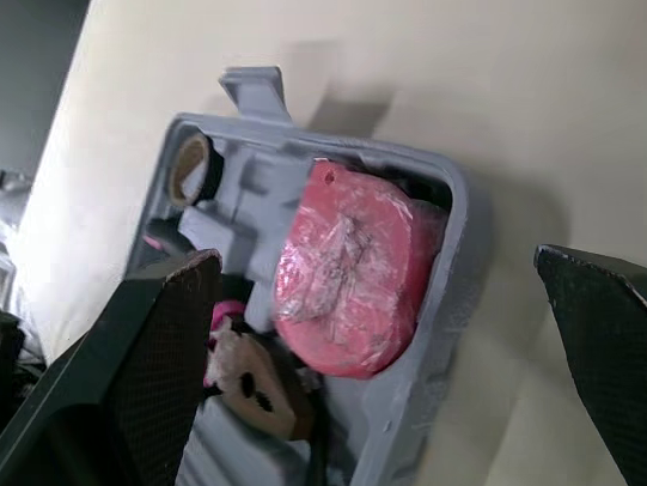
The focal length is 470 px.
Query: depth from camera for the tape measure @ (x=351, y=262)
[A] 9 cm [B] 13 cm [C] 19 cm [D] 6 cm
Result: [B]
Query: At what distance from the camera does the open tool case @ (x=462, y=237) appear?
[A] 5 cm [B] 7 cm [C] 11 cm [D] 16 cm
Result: [C]
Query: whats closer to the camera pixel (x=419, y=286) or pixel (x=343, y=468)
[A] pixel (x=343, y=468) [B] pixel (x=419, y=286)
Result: [B]
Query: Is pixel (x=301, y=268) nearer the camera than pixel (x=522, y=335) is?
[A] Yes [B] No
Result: [B]
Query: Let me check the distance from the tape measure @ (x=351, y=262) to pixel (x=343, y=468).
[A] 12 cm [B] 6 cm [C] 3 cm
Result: [B]
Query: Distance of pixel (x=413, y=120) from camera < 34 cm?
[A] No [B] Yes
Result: [B]
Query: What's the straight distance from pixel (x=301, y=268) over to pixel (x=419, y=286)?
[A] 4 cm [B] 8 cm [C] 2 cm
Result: [A]
